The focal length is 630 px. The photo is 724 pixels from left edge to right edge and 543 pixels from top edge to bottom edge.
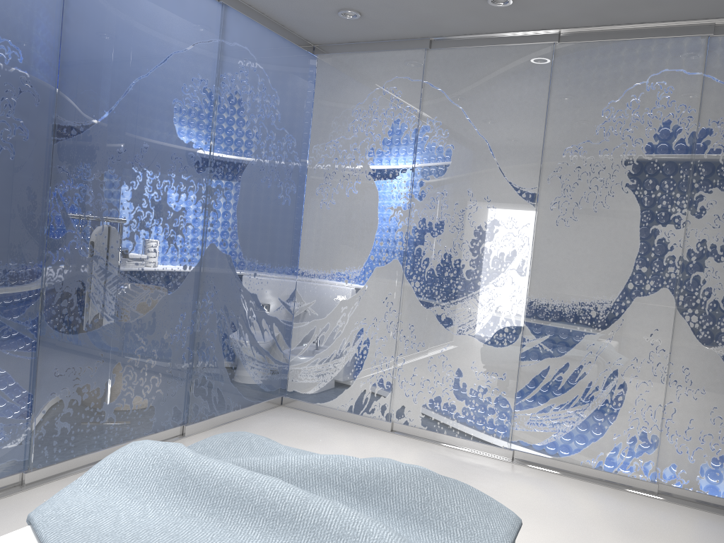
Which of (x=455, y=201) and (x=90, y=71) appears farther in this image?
(x=455, y=201)

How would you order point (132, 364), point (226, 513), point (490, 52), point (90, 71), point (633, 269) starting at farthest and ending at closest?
point (490, 52) > point (633, 269) > point (132, 364) > point (90, 71) > point (226, 513)

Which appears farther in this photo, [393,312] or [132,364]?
[393,312]

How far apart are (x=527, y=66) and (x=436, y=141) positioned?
0.74 meters

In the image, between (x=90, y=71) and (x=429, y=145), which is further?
(x=429, y=145)

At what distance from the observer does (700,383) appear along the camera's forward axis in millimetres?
3604

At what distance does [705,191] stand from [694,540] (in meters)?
1.89

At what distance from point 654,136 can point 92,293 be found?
326 centimetres

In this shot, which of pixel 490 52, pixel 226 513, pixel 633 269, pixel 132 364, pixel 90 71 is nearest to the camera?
pixel 226 513

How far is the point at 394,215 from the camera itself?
14.5 ft

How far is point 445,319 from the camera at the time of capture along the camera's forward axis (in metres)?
4.26

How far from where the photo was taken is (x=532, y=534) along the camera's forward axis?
3.02 meters

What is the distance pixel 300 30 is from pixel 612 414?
3270 mm

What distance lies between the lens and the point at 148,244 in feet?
11.5

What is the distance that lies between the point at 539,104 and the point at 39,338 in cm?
315

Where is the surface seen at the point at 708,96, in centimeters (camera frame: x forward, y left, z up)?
(358, -198, 100)

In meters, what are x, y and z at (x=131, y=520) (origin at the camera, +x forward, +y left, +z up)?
(1.82, 0.67, -0.72)

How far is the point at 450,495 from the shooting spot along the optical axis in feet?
6.54

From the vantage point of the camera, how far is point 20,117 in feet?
9.18

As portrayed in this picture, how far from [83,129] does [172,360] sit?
144 cm

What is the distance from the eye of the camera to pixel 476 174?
4159mm

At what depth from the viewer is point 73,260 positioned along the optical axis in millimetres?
3090

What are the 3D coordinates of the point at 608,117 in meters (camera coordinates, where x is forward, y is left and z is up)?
(3.81, -1.50, 0.94)
